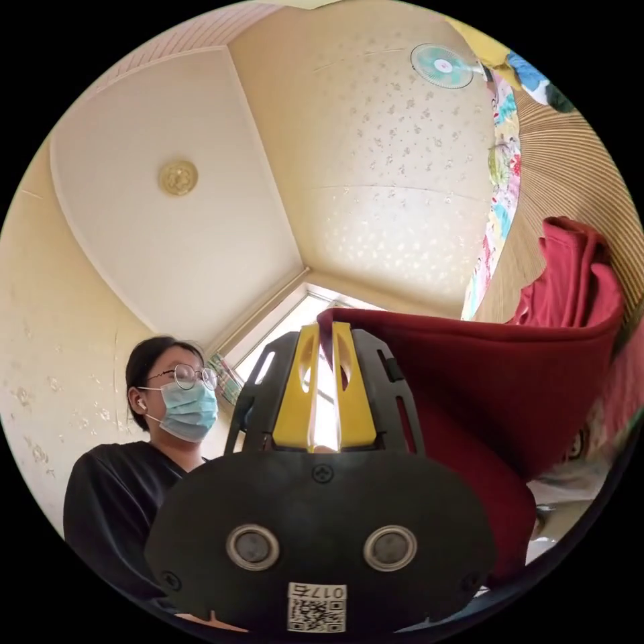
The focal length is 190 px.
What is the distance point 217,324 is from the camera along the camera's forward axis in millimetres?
2488

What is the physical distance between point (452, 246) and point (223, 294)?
280.4cm

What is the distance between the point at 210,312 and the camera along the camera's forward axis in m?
2.329

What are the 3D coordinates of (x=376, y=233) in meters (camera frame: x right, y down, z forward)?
(0.603, -1.088, 1.961)

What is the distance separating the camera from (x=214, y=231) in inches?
74.16

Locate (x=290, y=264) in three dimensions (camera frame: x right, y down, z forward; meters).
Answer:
(-0.553, -1.082, 3.058)

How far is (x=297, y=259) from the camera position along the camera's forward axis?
311.7cm

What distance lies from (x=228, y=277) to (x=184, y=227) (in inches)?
35.18

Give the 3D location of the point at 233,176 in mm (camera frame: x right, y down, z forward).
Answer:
(-1082, -1825, 1664)

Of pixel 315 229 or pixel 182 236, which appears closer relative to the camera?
pixel 182 236

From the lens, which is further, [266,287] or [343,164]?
[266,287]

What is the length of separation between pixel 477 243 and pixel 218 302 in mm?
3097

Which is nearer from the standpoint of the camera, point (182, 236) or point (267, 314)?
point (182, 236)

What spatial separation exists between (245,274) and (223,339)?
3.365 ft

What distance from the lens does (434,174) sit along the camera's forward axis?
109.9 cm

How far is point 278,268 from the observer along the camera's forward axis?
9.541 feet

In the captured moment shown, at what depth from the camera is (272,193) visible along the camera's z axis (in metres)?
2.173

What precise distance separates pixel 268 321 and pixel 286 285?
0.713 meters

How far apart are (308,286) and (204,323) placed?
1.770 metres

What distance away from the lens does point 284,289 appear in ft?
10.134

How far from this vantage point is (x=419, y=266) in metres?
1.919
